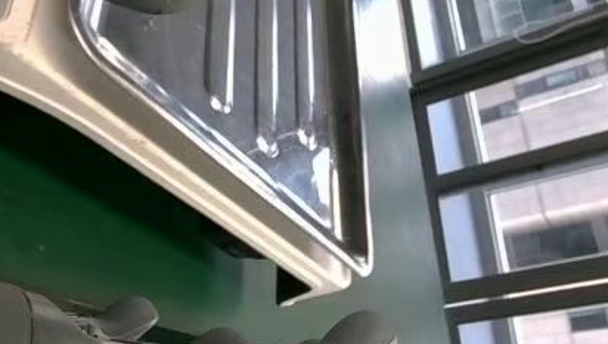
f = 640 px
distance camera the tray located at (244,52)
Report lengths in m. 0.341
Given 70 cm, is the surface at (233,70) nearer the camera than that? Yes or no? yes
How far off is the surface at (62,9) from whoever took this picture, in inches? 8.1
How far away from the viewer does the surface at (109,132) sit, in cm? 21.9
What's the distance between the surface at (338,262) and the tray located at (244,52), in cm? 12.3
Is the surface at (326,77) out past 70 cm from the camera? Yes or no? no
